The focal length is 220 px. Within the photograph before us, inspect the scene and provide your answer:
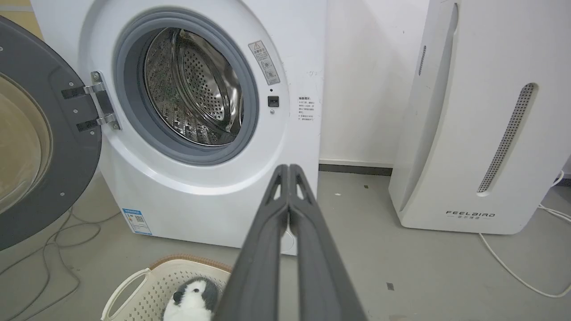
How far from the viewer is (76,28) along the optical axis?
421 millimetres

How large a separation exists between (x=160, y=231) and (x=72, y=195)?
271 mm

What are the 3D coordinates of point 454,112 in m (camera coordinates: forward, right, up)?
(0.519, 0.407, 0.112)

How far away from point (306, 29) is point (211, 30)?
0.174 metres

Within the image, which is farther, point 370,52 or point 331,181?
point 331,181

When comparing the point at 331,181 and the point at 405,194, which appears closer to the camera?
the point at 405,194

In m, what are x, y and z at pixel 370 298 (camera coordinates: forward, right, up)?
(0.560, 0.220, -0.364)

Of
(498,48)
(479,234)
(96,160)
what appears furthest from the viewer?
(479,234)

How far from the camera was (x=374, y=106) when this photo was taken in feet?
2.918

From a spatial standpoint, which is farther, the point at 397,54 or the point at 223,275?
the point at 397,54

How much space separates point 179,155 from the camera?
553mm

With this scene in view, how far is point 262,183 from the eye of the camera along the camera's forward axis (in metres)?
0.522

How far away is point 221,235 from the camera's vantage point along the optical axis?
2.130 ft

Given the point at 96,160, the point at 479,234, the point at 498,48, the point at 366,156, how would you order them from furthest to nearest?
the point at 366,156 > the point at 479,234 > the point at 96,160 > the point at 498,48

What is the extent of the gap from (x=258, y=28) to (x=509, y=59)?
1.757 feet

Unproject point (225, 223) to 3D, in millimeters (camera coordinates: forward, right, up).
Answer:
(618, -168, -184)

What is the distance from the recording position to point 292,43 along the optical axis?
0.369 metres

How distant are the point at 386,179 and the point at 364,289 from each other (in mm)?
568

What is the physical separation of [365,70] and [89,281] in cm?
114.5

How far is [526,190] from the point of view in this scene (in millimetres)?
582

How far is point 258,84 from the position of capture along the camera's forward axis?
1.414ft

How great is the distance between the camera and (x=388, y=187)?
89.6 centimetres

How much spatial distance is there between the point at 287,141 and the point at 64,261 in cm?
83.4
